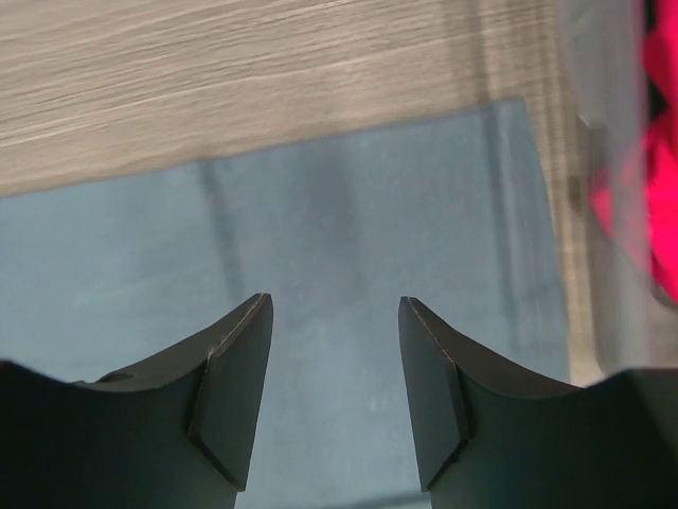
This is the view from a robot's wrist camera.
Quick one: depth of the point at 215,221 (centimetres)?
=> I'd say 25.6 cm.
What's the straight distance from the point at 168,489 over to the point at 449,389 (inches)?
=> Roughly 2.1 in.
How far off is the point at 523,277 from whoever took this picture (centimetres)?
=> 24.3 cm.
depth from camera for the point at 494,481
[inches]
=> Approximately 2.5 in.
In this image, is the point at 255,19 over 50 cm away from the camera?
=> no
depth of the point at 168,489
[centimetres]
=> Roughly 6.9 cm.
